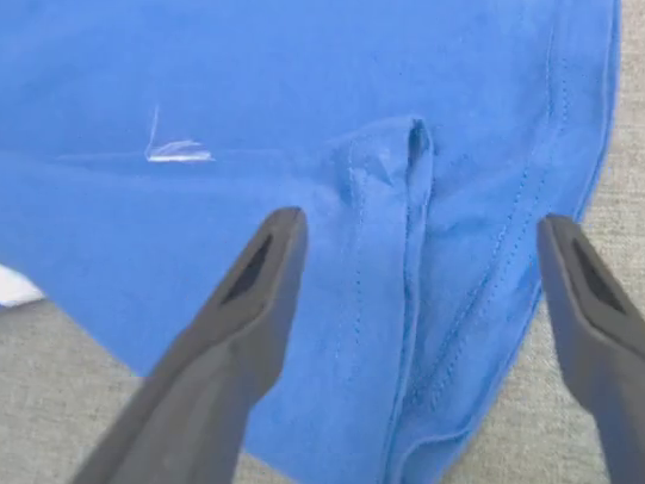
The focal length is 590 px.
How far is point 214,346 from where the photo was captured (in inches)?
3.26

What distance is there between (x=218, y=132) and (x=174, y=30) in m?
0.055

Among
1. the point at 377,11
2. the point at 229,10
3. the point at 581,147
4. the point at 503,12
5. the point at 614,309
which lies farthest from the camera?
the point at 229,10

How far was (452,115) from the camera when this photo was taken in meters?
0.176

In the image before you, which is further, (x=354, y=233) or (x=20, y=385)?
(x=20, y=385)

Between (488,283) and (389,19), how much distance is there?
10.0 cm

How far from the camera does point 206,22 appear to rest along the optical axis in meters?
0.227

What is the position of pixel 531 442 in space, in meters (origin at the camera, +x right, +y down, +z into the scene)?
(0.052, 0.050, 0.147)

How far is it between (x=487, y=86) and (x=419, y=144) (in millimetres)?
31

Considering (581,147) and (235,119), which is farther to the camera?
(235,119)

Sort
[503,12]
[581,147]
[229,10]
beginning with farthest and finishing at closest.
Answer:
[229,10] > [503,12] > [581,147]

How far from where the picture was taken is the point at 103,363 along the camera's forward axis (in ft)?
0.681

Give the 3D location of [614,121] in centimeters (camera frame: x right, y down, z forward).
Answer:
(8.4, -3.4, 15.7)

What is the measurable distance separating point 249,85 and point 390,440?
0.421ft

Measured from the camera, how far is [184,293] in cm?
18.3

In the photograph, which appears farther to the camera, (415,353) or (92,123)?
(92,123)

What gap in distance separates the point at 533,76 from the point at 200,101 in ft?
0.386

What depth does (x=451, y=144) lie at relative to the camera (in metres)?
0.173

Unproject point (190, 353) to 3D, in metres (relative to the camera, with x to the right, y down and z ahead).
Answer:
(-0.017, 0.014, 0.082)

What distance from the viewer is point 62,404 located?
211 millimetres

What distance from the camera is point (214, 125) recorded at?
0.210 m

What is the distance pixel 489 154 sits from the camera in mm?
167

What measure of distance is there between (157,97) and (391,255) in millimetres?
118
